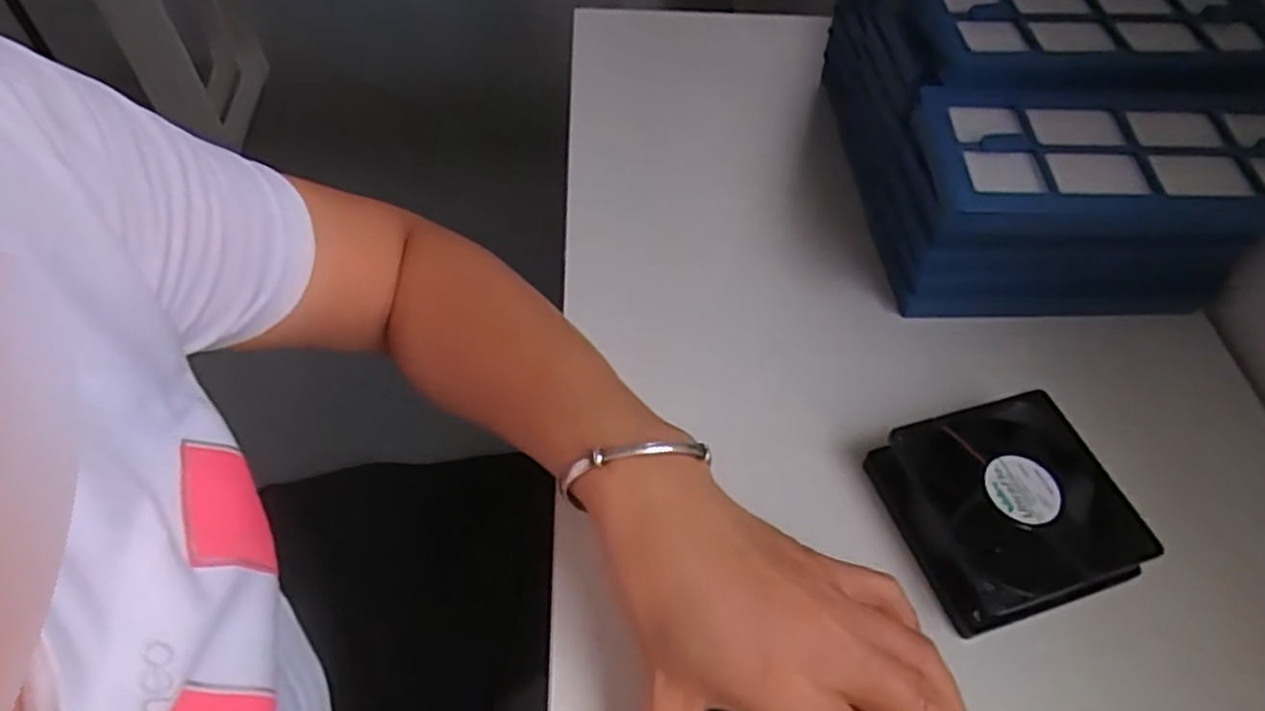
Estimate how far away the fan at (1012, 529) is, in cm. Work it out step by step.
Opposite edges: (958, 410), (1068, 602)
Physical span: about 10.6 cm
Span in the image = sqrt((1068 - 958)^2 + (602 - 410)^2) = 221 px
Focal length: about 750 px
Distance = focal length * physical span / span in the image = 750 * 10.6 / 221 = 36.0 cm
